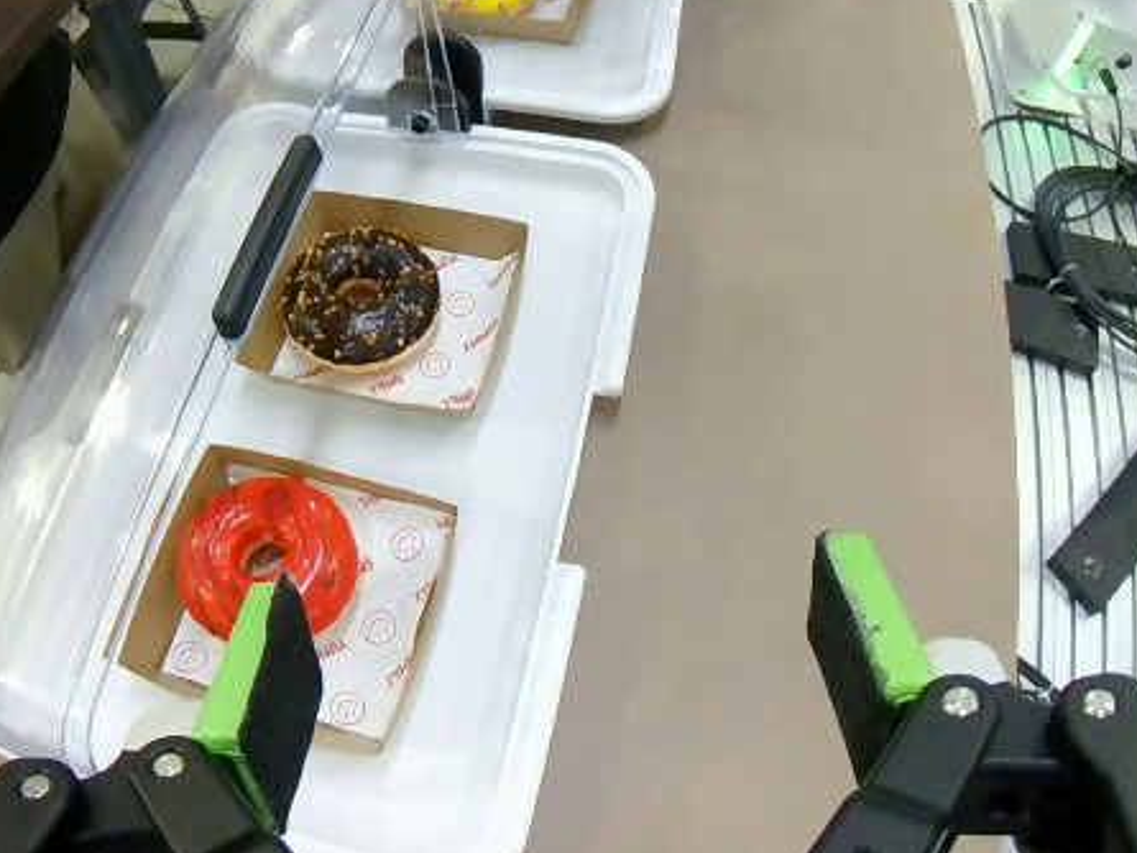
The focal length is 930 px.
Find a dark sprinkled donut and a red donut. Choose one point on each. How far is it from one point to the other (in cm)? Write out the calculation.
Dark sprinkled donut: at (361, 300), depth ~ 53.2 cm
Red donut: at (264, 524), depth ~ 45.2 cm
Gap in the image plane ~ 12.1 cm
Depth gap = 53.2 - 45.2 = 8.0 cm
Distance = sqrt(gap in the image plane**2 + depth gap**2) = sqrt(12.1**2 + 8.0**2) = 14.5 cm
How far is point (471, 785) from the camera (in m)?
0.40
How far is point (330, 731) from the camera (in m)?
0.41
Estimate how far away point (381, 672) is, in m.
0.43
